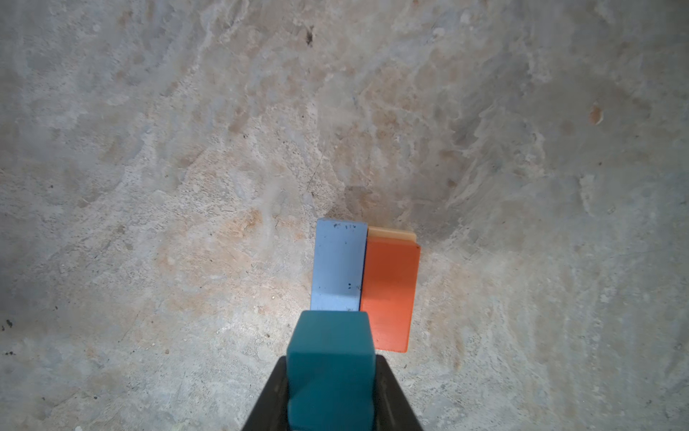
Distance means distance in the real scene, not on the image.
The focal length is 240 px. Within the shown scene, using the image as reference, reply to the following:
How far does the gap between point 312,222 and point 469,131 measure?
0.11m

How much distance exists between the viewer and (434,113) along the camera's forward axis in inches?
5.94

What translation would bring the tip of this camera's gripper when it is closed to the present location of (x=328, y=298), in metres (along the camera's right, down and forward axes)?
(-0.001, -0.014, 0.049)

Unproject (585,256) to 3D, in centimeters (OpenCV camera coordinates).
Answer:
(16.0, 1.4, 15.3)

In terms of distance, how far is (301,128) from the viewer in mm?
160

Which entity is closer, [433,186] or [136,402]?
[433,186]

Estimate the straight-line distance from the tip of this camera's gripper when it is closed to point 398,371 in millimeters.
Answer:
104

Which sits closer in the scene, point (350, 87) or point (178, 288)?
point (350, 87)

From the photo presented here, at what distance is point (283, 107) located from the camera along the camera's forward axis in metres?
0.16

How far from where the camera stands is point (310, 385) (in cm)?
7.8

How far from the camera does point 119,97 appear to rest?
0.17 metres

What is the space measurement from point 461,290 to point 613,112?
12.9 centimetres

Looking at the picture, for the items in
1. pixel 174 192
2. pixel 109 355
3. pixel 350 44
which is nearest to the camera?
pixel 350 44

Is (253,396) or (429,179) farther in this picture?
(253,396)

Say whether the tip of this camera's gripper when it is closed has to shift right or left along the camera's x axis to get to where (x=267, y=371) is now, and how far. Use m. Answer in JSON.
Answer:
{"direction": "left", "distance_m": 0.049}

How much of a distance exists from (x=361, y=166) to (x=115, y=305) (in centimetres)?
21.5

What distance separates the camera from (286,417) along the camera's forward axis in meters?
0.08

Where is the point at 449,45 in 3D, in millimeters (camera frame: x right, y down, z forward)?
(70, -105, 145)

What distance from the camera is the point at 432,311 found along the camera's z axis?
0.549 ft

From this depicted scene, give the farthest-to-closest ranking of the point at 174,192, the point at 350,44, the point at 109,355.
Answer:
the point at 109,355, the point at 174,192, the point at 350,44

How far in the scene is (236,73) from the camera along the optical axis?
0.16 m

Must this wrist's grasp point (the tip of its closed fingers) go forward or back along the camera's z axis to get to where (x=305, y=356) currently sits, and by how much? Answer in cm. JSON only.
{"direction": "back", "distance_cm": 1.7}

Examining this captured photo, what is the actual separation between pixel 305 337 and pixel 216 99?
0.16 metres

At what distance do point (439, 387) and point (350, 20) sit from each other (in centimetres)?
23.7

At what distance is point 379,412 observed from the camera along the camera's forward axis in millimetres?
75

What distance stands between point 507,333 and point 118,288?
288mm

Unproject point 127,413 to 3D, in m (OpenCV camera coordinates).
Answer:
(-0.173, 0.143, 0.204)
